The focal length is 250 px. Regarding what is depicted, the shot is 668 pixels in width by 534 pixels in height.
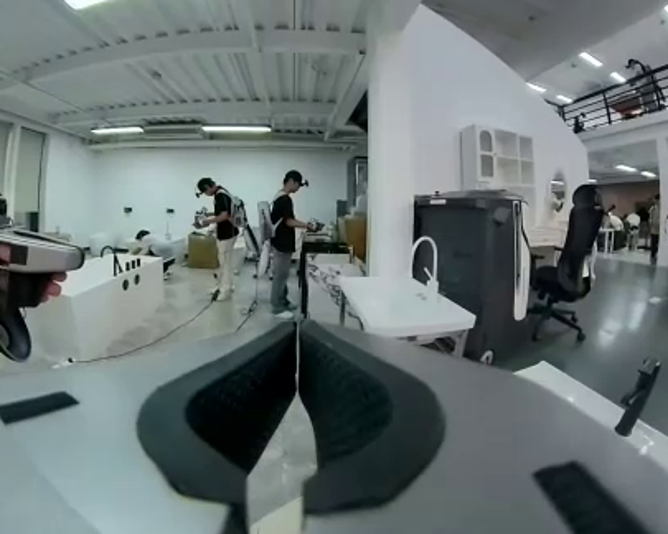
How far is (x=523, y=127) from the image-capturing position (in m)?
2.654

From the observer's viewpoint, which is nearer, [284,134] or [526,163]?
[526,163]

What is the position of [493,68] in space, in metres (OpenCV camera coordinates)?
(2.299, -2.498, 2.430)

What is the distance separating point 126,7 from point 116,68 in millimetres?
1216

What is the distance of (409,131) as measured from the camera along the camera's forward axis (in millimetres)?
1549

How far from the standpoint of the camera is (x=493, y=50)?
3750mm

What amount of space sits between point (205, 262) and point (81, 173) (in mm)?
3520

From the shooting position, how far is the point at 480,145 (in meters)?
2.409

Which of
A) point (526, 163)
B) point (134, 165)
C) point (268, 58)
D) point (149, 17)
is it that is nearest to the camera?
point (149, 17)

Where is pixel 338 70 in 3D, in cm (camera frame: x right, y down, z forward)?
(12.1, -236.4, 243.6)

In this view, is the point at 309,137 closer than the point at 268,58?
No

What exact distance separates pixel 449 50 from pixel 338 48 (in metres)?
1.687

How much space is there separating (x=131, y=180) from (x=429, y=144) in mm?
5512

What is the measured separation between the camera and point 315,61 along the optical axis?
2.231m

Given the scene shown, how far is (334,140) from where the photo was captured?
4.289 metres

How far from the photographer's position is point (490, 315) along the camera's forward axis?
1398 millimetres

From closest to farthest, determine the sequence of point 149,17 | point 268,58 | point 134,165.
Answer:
1. point 149,17
2. point 268,58
3. point 134,165

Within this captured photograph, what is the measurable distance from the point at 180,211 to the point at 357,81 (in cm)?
404.9

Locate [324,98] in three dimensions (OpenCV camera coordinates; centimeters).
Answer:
(-10.2, -256.4, 325.1)

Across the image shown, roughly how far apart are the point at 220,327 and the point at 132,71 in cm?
325.6

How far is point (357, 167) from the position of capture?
3.432m

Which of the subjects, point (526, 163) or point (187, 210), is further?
point (187, 210)

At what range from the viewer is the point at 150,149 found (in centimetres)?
392.8
